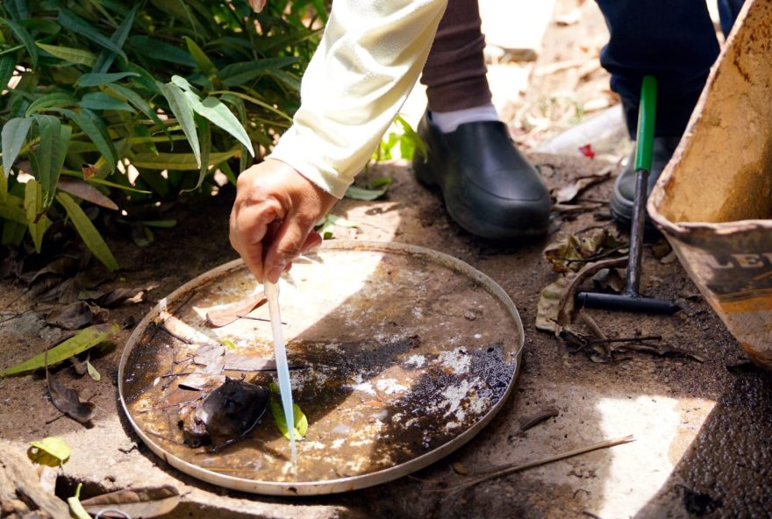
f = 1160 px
Question: Based on this photo, what's the distance between the black rubber shoe @ column 483, row 181 and the round metal lid @ column 346, row 366? Use a full sentence.
Answer: A straight line from the black rubber shoe @ column 483, row 181 to the round metal lid @ column 346, row 366 would be 0.49 m long.

Question: Based on this photo, what's the distance between the green leaf fragment in water @ column 282, row 418 and the white sock @ column 463, row 117? Use a full sentence.
Answer: A straight line from the green leaf fragment in water @ column 282, row 418 to the white sock @ column 463, row 117 would be 0.77 m long.

Question: Based on this photo, what's the distance between the debris in water @ column 225, row 414 and the rusty metal rim @ column 339, row 482? Use a full sentence.
Answer: A straight line from the debris in water @ column 225, row 414 to the rusty metal rim @ column 339, row 482 would be 0.18 m long.

Question: Based on this photo, what's the distance between the spot at column 463, row 33 and the spot at column 369, row 202? Use a full sentence.
Answer: A straight line from the spot at column 463, row 33 to the spot at column 369, row 202 would be 0.35 m long.

Question: Based on this photo, what's the distance between the spot at column 746, row 60 and the spot at column 157, row 341? Use a full sentence.
Answer: A straight line from the spot at column 746, row 60 to the spot at column 157, row 341 would be 0.88 m long.

Question: What's the distance from my viewpoint to the round metal lid? Use a full sentence.
Answer: From the viewpoint of this photo, the round metal lid is 1.59 m away.

